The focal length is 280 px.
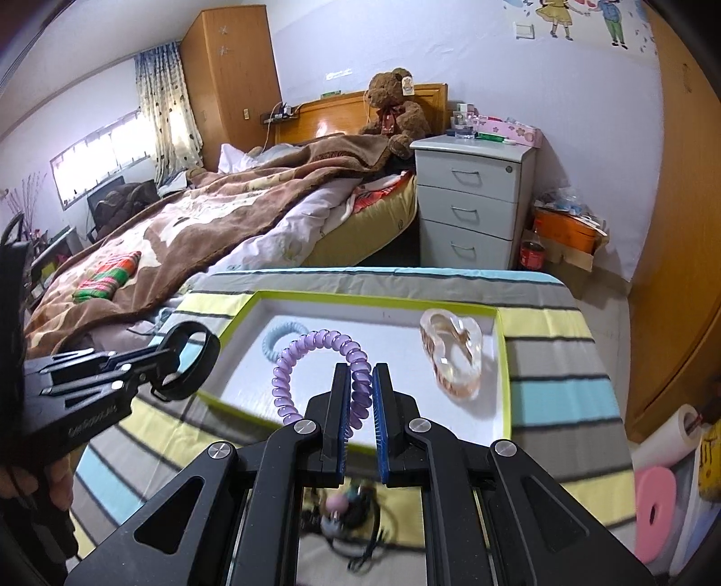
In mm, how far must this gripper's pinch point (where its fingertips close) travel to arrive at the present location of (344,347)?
17

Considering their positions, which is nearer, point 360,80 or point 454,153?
point 454,153

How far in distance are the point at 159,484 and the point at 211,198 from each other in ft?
4.415

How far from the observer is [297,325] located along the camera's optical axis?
0.990 ft

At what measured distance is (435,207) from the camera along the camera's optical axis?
960 millimetres

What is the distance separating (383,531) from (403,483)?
0.429 ft

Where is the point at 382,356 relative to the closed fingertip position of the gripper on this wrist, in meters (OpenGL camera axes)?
(0.022, -0.015, -0.135)

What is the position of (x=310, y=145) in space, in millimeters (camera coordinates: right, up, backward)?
(-223, 730, -1131)

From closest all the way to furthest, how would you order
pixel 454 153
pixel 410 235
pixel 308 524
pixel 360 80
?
pixel 308 524 → pixel 454 153 → pixel 410 235 → pixel 360 80

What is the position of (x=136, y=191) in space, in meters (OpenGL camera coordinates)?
(-1.871, 0.935, -1.632)

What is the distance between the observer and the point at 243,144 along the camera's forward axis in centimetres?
173.0

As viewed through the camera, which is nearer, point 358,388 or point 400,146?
point 358,388

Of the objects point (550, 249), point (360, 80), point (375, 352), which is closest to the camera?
point (375, 352)

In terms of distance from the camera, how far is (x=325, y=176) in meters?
0.816

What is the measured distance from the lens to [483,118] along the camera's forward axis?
0.881 meters

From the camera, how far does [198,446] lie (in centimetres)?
20.3

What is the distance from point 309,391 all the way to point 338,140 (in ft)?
3.560

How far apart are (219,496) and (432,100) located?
1432mm

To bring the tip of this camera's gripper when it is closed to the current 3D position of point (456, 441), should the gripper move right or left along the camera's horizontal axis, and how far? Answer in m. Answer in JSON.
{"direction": "right", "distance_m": 0.027}

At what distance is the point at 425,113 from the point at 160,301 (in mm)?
1280

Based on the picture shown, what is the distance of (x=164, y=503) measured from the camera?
4.1 centimetres

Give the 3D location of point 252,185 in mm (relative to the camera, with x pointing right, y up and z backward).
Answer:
(-481, 532, -1114)

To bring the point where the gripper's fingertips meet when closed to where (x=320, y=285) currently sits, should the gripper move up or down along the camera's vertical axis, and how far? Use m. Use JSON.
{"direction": "up", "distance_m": 0.060}

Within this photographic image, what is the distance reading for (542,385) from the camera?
207 millimetres

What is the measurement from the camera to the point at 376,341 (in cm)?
28.0

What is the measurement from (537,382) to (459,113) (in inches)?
48.18

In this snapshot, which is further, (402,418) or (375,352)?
(375,352)
